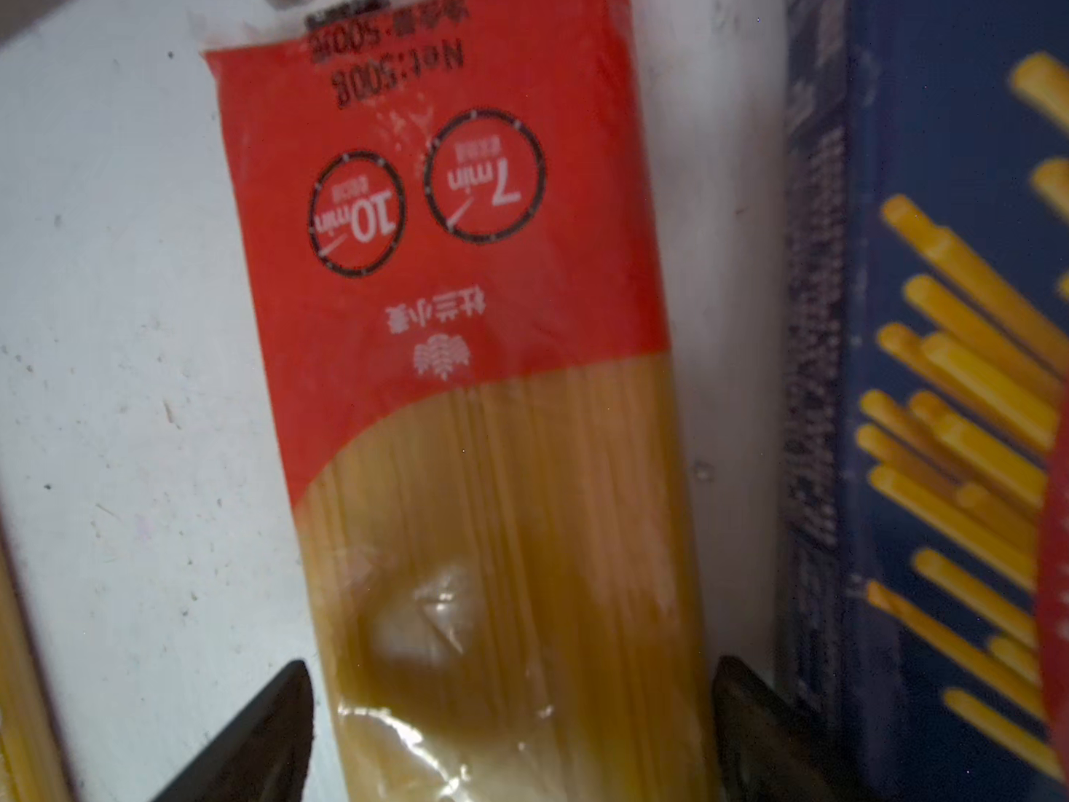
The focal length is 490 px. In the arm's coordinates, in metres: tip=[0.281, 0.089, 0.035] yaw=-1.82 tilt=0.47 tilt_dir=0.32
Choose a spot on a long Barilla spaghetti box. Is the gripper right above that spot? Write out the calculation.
Long Barilla spaghetti box: pixel (1009, 366)
Spot straight below the gripper: (498, 684)
Offset right in the picture ≈ 0.069 m
Offset up in the picture ≈ 0.057 m
Picture right, in the arm's axes = (cos(yaw), sin(yaw)) = (cos(-1.82), sin(-1.82)) = (-0.247, -0.969)
Picture up, in the arm's axes = (-sin(yaw), cos(yaw)) = (0.969, -0.247)
Move = offset right * picture right + offset up * picture up = 0.069 * (-0.247, -0.969) + 0.057 * (0.969, -0.247) = (0.038, -0.081) m
Goal = tip + move = (0.281, 0.089) + (0.038, -0.081) = (0.319, 0.008) m
Length of the move = sqrt(0.038^2 + (-0.081)^2) = 0.089 m
Lined up (within 0.02 m)? 0.089 >= 0.02, so no
